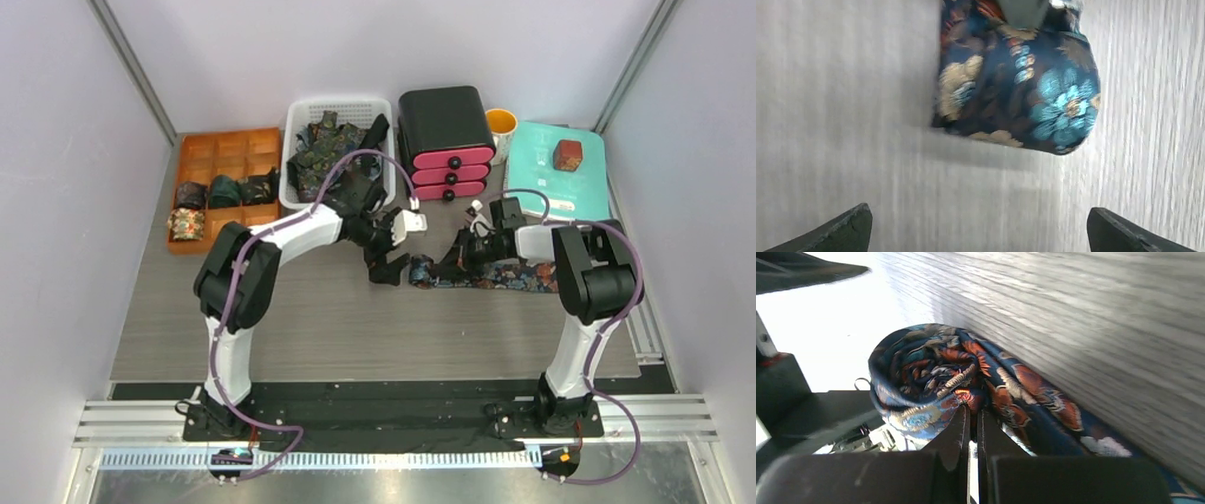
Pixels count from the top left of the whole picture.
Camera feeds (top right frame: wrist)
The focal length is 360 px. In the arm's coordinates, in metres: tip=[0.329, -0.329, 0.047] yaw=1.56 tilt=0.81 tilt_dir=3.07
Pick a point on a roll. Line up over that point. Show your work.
Roll: at (1017, 89)
Spot straight below the gripper: (979, 201)
Error right in the picture ≈ 0.011 m
Error up in the picture ≈ 0.049 m
Picture right, in the arm's axes = (cos(yaw), sin(yaw)) = (cos(1.56), sin(1.56)) = (0.011, 1.000)
Picture up, in the arm's axes = (-sin(yaw), cos(yaw)) = (-1.000, 0.011)
Move = error right * picture right + error up * picture up = 0.011 * (0.011, 1.000) + 0.049 * (-1.000, 0.011) = (-0.049, 0.012) m
New position = tip + move = (0.329, -0.329) + (-0.049, 0.012) = (0.280, -0.317) m
Length of the move = sqrt((-0.049)^2 + 0.012^2) = 0.050 m
Lined up already (within 0.02 m)? 0.050 >= 0.02, so no
